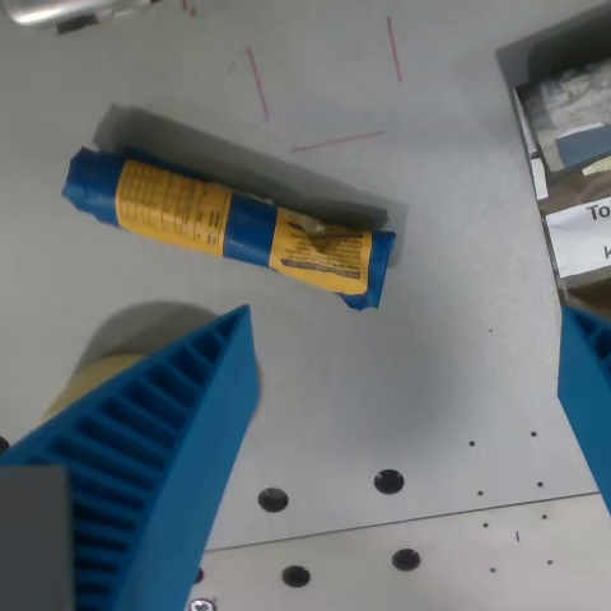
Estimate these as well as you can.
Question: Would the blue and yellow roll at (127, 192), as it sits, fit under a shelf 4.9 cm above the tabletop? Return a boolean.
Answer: true

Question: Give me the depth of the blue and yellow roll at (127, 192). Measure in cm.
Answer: 34.4 cm

